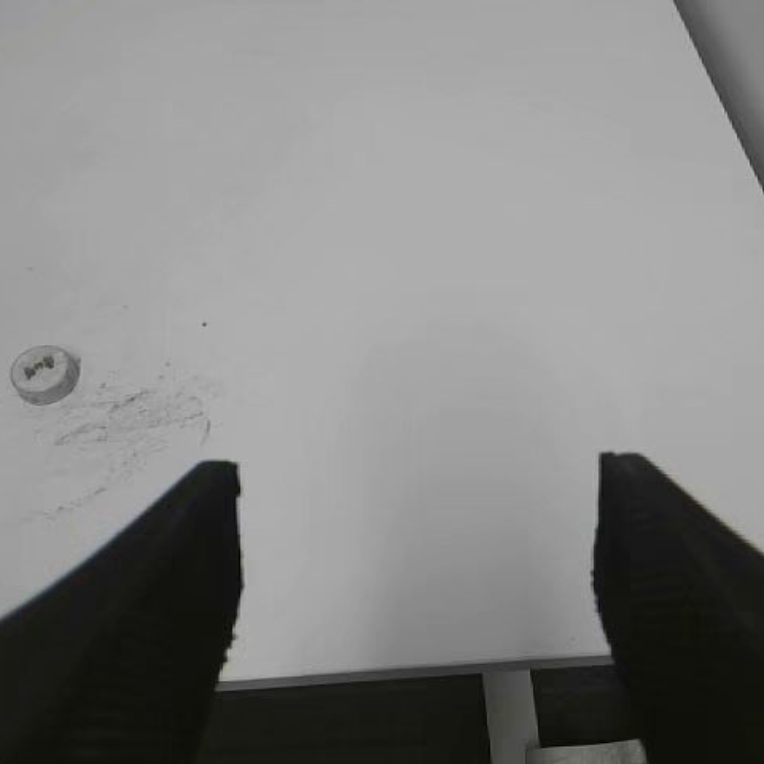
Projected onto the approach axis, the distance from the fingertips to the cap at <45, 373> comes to 26.2 centimeters.
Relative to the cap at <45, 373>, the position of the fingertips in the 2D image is lower.
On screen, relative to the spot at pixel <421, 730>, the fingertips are higher.
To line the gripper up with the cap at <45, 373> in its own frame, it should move 18.6 centimeters to the left and 10.1 centimeters down.
